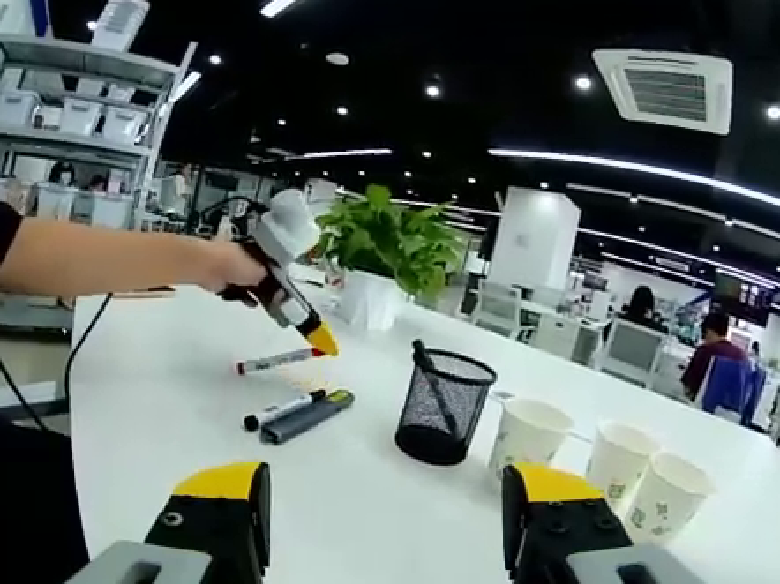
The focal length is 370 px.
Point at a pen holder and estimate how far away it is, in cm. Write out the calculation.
Position in the image: (449, 385)
Endpoints: (405, 396), (478, 419)
Apparent span = √((478 − 405)² + (419 − 396)²) = 77 px
True span ≈ 7.6 cm
Distance from the camera = focal length × true span ÷ apparent span = 370 × 7.6 ÷ 77 = 36.5 cm
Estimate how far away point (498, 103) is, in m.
3.336
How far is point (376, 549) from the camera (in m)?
0.214
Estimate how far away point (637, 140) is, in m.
2.871
